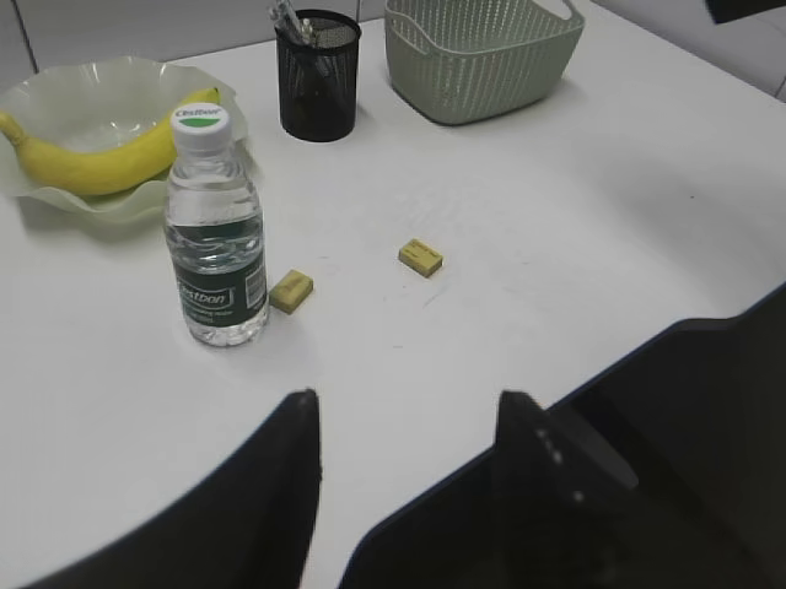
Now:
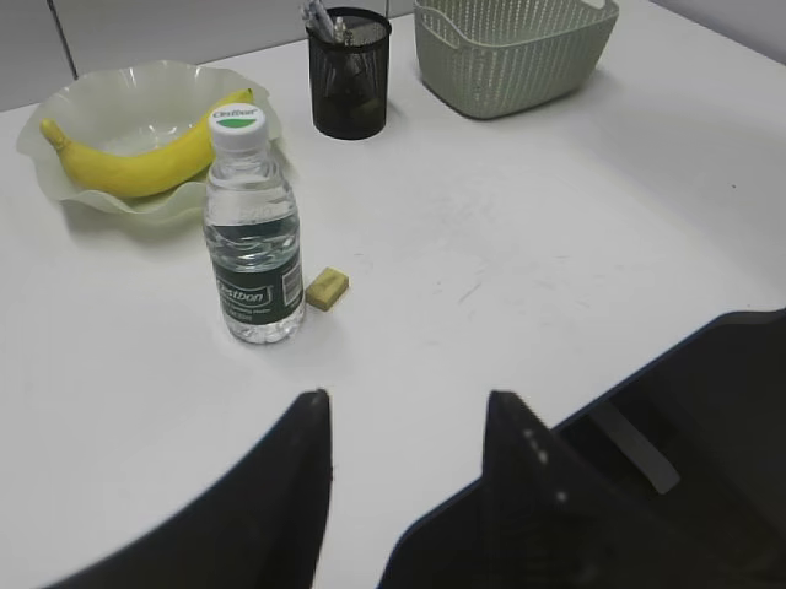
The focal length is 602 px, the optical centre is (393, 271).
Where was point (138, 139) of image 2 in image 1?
[99, 136]
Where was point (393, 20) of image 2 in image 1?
[363, 24]
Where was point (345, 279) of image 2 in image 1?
[310, 281]
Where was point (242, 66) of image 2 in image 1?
[208, 65]
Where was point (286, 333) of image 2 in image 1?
[249, 335]
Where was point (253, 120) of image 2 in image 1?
[217, 120]
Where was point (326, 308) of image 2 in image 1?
[289, 311]
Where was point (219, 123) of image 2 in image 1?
[181, 122]
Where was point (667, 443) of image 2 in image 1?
[628, 446]
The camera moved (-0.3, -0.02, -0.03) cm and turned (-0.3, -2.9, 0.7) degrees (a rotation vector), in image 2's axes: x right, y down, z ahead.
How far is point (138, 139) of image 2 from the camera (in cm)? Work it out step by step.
In image 1: (99, 136)
Lens distortion: small
Without the rotation = (99, 136) rotated by (0.3, 2.9, -0.7) degrees = (134, 139)
Shift in x = 134 - 138 = -4 px, too small to triangulate
Depth by eye ≈ 58.6 cm
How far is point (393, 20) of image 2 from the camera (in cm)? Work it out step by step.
In image 1: (363, 24)
Lens distortion: small
Without the rotation = (363, 24) rotated by (0.3, 2.9, -0.7) degrees = (390, 21)
Shift in x = 390 - 393 = -3 px, too small to triangulate
Depth by eye ≈ 81.4 cm
